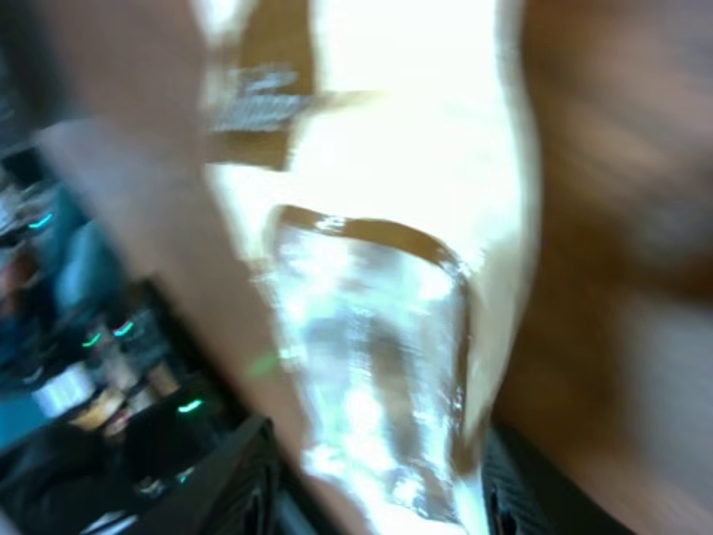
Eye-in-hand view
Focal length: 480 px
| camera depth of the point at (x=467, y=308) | 4.1 inches. |
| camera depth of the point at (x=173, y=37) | 8.2 inches. |
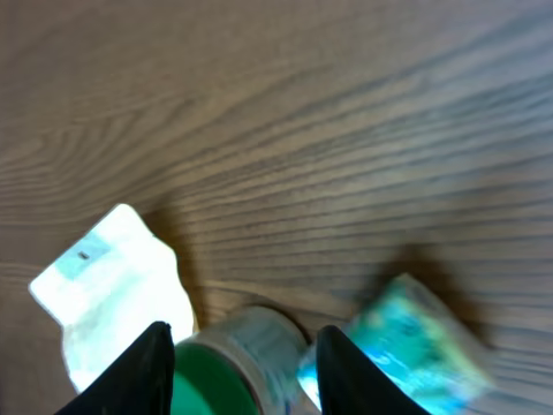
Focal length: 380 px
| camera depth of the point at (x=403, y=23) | 6.9 inches. |
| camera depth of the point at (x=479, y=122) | 6.4 inches. |
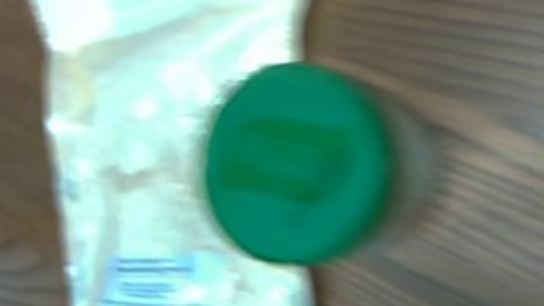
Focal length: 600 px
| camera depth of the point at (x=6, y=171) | 14.9 inches. |
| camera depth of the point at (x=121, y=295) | 11.4 inches. |
